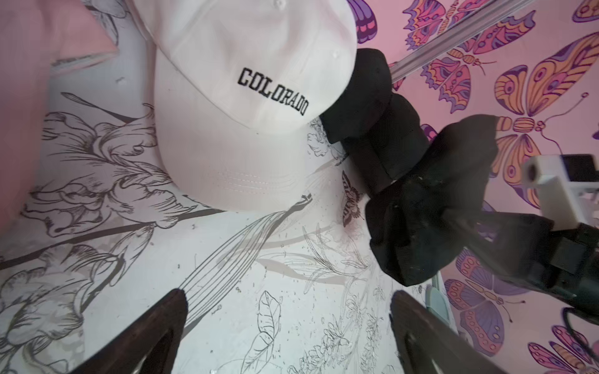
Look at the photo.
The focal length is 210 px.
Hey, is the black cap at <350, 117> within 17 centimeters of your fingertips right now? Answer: no
